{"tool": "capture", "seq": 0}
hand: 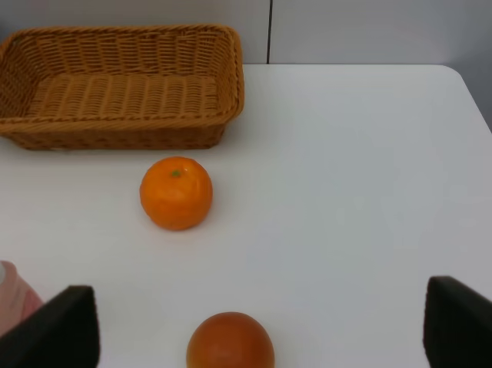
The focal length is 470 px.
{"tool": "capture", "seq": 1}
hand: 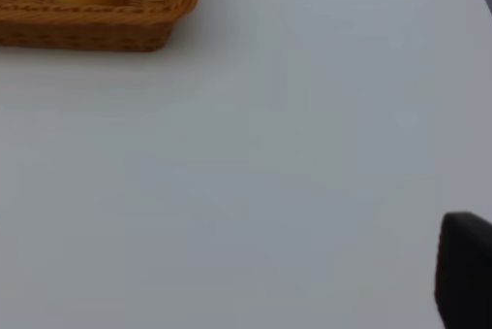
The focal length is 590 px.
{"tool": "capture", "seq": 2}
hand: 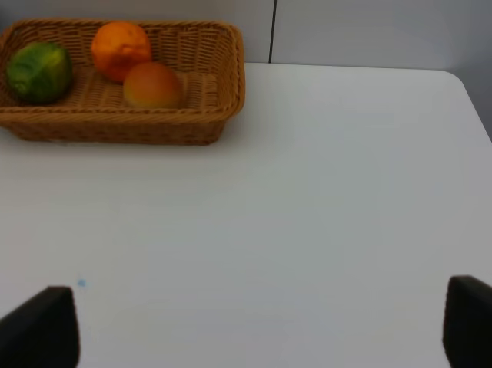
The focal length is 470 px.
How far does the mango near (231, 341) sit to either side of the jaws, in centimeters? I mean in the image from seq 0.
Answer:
Left 1 centimeter
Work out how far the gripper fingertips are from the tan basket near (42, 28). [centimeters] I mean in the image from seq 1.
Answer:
Roughly 41 centimeters
